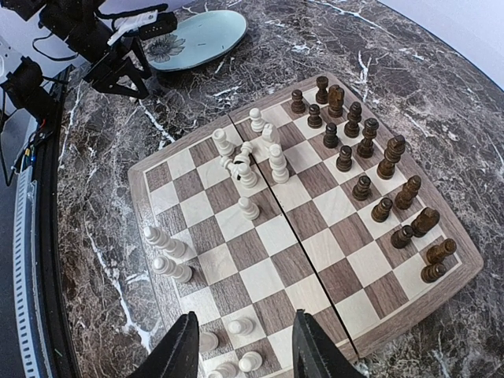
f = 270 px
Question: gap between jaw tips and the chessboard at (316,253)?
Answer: 139 mm.

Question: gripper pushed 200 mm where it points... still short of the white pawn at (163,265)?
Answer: No.

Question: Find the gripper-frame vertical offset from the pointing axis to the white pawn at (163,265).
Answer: Down 50 mm.

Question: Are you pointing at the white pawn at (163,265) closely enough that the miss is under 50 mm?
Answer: No.

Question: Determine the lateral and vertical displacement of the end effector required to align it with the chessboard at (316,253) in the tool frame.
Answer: Right 60 mm, down 56 mm.

